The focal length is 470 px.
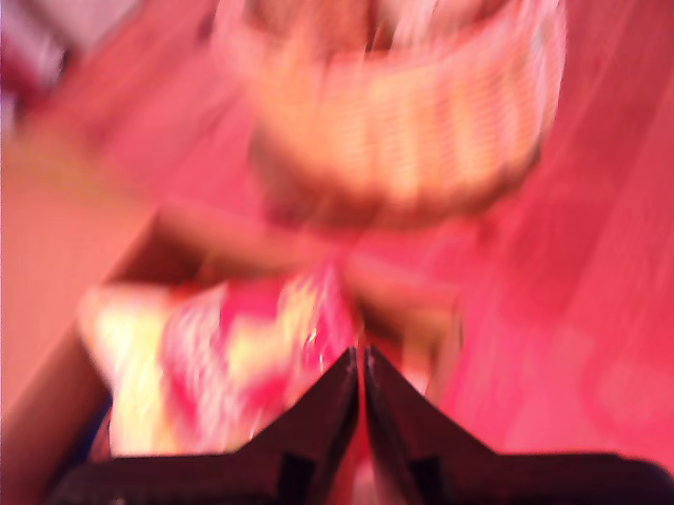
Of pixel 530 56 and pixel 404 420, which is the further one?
pixel 530 56

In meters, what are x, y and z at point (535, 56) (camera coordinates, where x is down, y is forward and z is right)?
(-0.105, 0.249, 0.099)

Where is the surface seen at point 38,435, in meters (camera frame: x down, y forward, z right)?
(0.102, 0.276, -0.177)

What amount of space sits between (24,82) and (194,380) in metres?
0.45

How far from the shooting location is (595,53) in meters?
0.38

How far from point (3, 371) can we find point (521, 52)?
33.0 centimetres

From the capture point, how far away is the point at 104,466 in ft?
0.19

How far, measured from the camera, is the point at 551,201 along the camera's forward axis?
32.0cm

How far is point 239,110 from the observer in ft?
1.43

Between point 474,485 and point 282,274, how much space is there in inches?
9.68

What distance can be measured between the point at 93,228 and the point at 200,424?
6.16 inches

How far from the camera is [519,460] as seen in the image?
56mm

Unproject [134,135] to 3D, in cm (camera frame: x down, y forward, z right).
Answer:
(-11.6, 45.1, -19.8)

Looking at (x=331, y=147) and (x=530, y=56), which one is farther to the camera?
(x=331, y=147)

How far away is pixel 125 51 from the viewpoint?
1.740ft

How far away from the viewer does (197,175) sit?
1.328 ft

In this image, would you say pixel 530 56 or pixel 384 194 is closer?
pixel 530 56

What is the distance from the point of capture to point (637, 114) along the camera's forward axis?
0.34 m

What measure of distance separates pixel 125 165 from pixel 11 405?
0.24 meters

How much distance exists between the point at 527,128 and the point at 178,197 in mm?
272

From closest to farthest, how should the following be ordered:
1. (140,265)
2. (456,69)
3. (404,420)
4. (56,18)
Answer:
(404,420)
(456,69)
(140,265)
(56,18)

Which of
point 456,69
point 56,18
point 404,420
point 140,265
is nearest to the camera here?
point 404,420

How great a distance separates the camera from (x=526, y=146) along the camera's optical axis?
302 mm
